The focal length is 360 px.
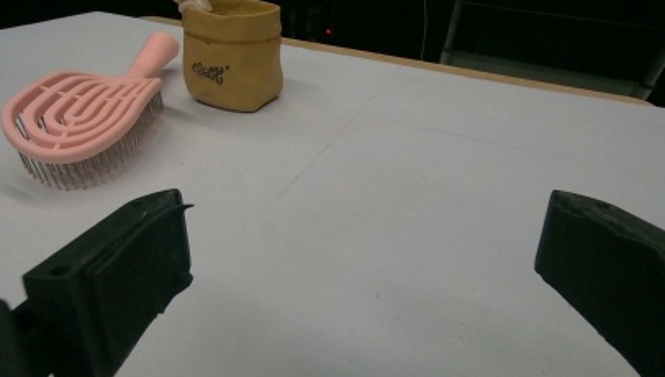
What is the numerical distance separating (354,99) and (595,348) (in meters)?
0.26

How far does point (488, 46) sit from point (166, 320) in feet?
5.55

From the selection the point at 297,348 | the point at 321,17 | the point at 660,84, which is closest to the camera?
the point at 297,348

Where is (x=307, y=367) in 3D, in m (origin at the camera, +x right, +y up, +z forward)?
(-0.009, -0.067, 0.132)

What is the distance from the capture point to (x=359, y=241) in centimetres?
18.5

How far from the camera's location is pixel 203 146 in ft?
0.83

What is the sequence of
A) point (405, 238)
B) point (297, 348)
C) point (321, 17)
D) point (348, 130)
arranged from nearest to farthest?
point (297, 348), point (405, 238), point (348, 130), point (321, 17)

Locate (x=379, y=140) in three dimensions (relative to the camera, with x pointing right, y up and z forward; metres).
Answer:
(0.036, 0.037, 0.274)

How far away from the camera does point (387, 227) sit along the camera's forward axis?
0.642 ft

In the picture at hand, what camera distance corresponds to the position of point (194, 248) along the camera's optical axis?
0.17 metres

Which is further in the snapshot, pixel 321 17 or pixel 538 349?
pixel 321 17

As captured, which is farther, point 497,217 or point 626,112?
point 626,112

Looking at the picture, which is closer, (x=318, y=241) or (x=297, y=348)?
(x=297, y=348)

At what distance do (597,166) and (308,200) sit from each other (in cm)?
21.5

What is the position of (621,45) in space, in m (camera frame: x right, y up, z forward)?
(1.064, 0.528, 1.307)

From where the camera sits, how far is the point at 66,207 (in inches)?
7.69

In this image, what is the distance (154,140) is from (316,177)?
126 millimetres

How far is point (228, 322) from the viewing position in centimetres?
14.5

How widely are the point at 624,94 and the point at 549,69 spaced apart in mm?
281

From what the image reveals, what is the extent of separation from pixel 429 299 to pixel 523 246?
0.07 m

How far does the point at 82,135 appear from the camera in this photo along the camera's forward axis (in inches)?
7.87

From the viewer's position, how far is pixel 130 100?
231 millimetres

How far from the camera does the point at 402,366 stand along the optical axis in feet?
0.44
